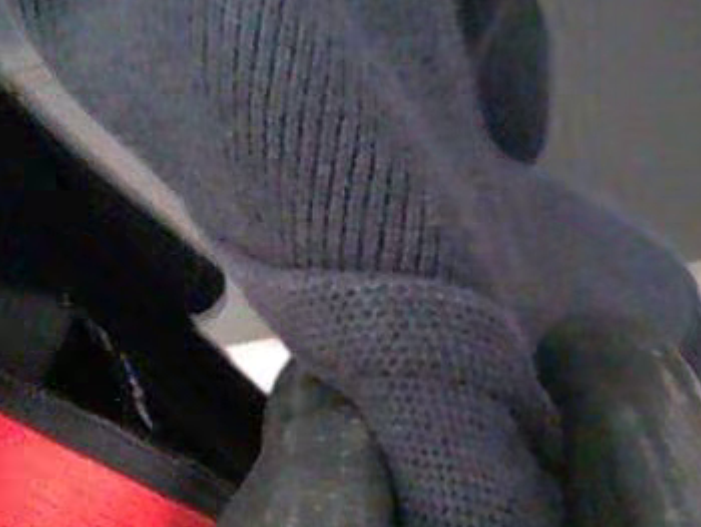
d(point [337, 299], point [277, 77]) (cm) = 2
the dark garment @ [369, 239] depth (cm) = 7
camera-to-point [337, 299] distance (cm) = 7
